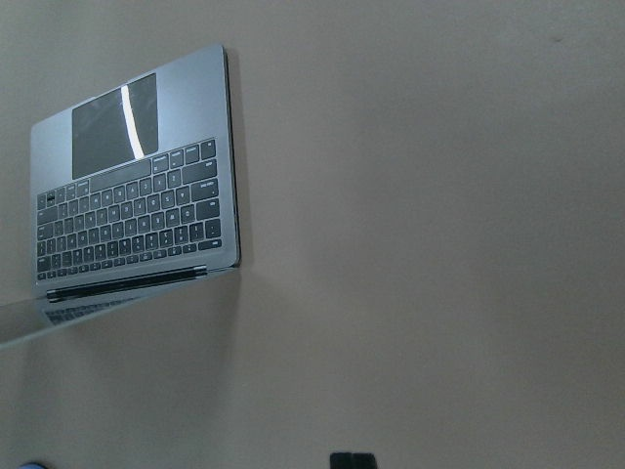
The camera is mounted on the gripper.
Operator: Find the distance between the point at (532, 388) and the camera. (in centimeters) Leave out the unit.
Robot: 28.1
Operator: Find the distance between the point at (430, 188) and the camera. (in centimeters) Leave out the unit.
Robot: 32.3
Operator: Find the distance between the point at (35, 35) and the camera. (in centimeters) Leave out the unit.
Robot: 58.9
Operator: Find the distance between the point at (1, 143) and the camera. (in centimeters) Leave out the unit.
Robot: 60.4
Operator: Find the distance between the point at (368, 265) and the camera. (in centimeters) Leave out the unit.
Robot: 34.0
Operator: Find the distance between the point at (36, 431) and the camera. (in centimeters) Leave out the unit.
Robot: 51.2
